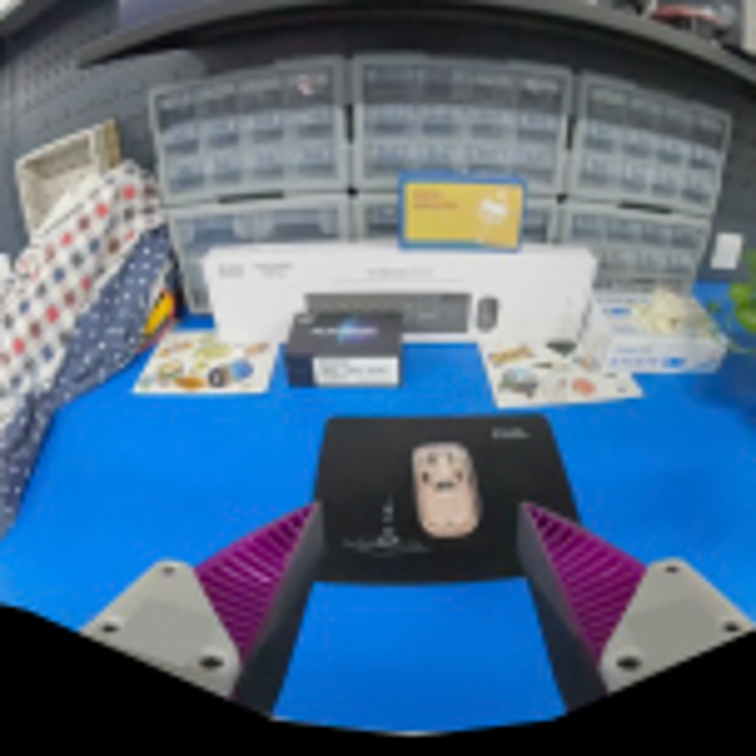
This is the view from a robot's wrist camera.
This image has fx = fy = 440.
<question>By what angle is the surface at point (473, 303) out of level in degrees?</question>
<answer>88</answer>
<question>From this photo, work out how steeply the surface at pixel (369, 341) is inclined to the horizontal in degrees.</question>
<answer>4</answer>
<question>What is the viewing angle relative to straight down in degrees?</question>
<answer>50</answer>
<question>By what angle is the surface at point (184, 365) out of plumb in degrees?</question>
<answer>88</answer>
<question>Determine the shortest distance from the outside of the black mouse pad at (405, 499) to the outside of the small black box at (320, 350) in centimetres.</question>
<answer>5.5</answer>
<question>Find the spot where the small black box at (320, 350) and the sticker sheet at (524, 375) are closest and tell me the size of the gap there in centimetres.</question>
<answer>11.8</answer>
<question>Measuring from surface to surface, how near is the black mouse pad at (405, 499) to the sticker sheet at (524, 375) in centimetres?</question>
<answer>3.4</answer>
